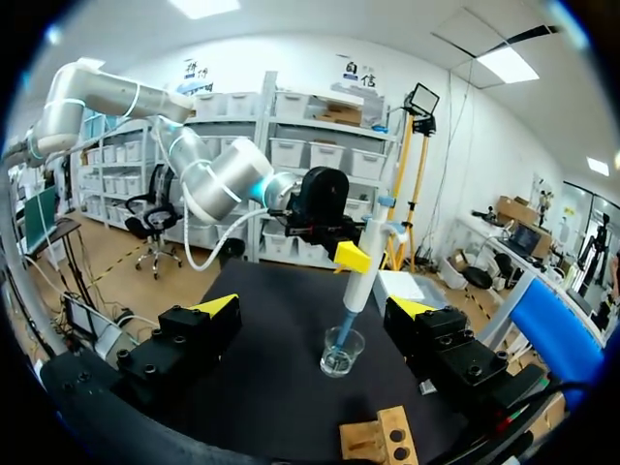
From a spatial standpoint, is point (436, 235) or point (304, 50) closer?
point (304, 50)

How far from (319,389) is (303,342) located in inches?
4.48

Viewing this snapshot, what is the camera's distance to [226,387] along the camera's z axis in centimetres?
23.6

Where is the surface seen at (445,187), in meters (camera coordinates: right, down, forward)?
(1.611, -0.479, 2.110)

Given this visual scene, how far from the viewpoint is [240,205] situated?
1763mm

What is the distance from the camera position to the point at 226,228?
1866 mm

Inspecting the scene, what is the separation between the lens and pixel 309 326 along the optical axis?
40.8cm

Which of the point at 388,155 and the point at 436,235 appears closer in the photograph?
the point at 388,155

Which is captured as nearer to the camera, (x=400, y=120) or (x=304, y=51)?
(x=400, y=120)

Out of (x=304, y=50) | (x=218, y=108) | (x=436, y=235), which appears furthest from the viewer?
(x=436, y=235)

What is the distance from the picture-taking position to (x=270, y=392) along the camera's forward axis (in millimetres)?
246

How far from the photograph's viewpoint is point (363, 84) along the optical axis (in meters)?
1.78

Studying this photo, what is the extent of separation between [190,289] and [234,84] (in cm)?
215.6

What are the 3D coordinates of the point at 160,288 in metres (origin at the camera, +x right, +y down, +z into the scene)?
(-1.286, 0.517, 1.299)

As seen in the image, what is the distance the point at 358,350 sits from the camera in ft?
0.90

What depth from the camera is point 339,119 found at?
1.61 m

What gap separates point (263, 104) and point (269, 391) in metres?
1.78

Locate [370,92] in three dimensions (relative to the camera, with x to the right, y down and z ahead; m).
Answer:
(0.611, -1.447, 1.808)

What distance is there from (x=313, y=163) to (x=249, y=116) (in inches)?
26.92

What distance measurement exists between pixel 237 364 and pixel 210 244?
181.7 centimetres

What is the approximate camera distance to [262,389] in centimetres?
24.8

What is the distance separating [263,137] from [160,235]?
153.3 centimetres

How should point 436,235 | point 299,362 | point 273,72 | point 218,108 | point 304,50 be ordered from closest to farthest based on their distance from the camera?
1. point 299,362
2. point 273,72
3. point 218,108
4. point 304,50
5. point 436,235
